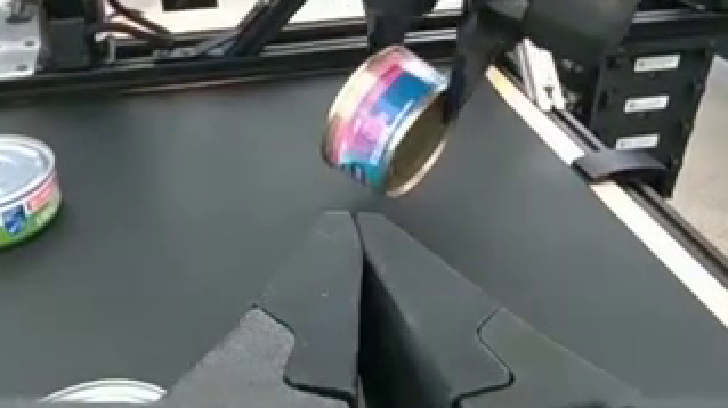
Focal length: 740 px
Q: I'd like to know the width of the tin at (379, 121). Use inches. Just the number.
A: 2.9
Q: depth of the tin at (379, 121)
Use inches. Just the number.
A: 16.4
